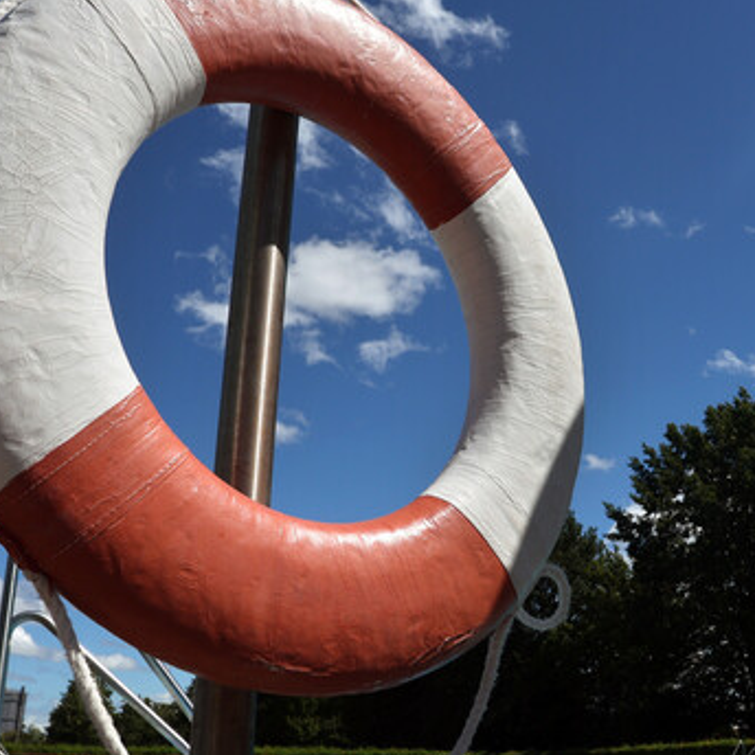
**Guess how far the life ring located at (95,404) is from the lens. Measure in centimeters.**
104.8 cm from the camera.

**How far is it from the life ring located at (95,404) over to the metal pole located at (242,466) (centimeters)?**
Just about 19.0 cm.

